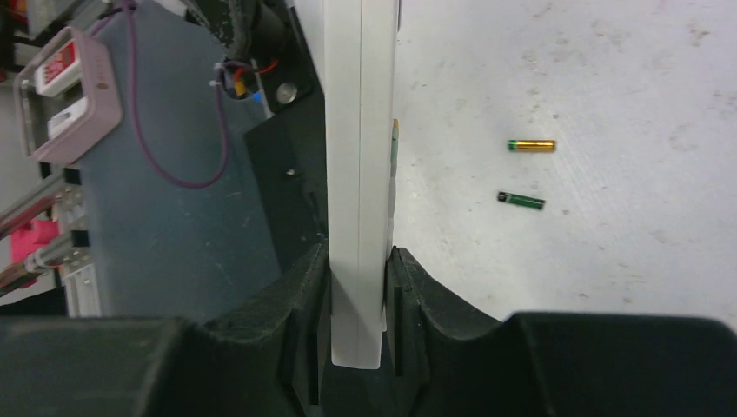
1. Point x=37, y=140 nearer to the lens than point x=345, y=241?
nope
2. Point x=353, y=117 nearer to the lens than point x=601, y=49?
yep
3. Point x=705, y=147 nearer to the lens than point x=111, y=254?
yep
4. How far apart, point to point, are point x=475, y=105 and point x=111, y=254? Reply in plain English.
A straight line from point x=475, y=105 to point x=111, y=254 would be 61.9 cm long.
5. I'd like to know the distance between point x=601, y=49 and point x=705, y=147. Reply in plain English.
The direct distance between point x=601, y=49 and point x=705, y=147 works out to 12.5 cm.
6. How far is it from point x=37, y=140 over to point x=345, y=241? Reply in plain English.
In the real scene, point x=37, y=140 and point x=345, y=241 are separated by 83.9 cm, point to point.
